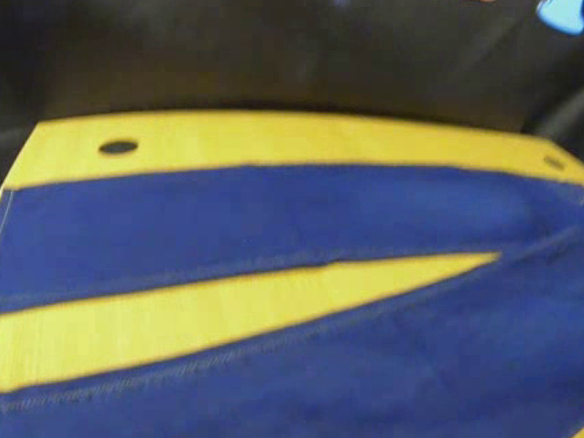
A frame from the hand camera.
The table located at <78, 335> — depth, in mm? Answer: 263 mm
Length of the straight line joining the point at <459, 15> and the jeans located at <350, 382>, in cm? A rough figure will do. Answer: 72 cm
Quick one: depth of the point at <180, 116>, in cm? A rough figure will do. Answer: 65 cm
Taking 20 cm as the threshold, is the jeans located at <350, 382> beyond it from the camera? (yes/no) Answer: yes
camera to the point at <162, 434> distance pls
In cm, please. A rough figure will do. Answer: 21 cm
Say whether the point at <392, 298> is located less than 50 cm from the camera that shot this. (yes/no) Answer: yes
